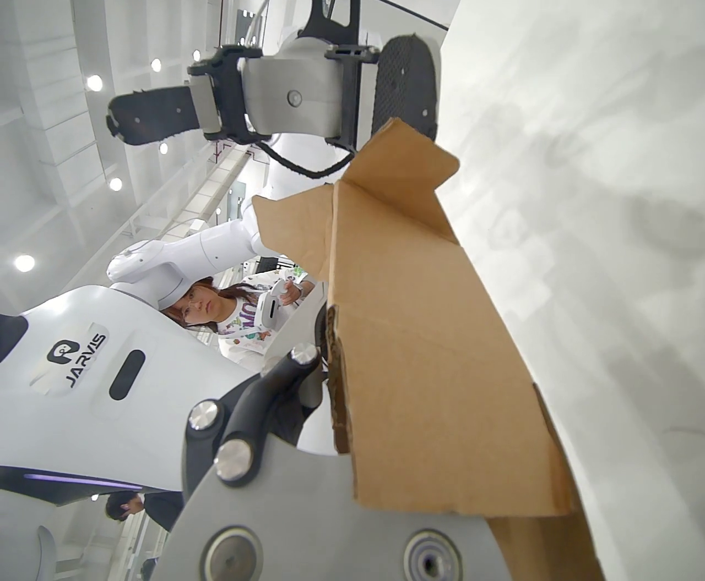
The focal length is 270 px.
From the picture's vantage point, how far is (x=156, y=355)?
36.8 centimetres

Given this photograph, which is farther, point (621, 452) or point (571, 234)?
point (571, 234)

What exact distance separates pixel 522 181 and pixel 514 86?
0.12 meters

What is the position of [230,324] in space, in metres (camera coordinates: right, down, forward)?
(-0.433, 0.185, 0.947)

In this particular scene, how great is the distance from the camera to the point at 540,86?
248 mm

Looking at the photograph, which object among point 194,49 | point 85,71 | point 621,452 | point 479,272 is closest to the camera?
point 621,452

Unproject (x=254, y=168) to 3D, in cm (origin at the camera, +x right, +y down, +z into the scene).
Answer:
(-218.7, -242.5, 600.4)

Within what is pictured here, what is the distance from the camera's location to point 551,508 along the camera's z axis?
0.06m

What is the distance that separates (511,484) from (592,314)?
0.582 ft

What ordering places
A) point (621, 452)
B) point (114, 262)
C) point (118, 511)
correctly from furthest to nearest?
point (118, 511)
point (114, 262)
point (621, 452)

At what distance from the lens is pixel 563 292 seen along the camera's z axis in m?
0.20

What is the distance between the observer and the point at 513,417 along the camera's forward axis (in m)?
0.08

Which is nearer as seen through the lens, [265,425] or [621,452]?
[265,425]

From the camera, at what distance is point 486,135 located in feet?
1.06

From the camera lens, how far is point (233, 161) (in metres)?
6.01

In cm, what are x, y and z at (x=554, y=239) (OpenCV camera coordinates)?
(17.4, -2.8, 21.6)

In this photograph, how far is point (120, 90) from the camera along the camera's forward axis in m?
3.71

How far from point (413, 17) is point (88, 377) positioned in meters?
1.55

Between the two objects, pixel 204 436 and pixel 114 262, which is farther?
pixel 114 262

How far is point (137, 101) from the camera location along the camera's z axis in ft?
0.35

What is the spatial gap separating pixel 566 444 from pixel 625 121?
0.24 metres

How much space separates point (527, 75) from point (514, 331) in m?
0.27

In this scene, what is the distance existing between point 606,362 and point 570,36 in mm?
284
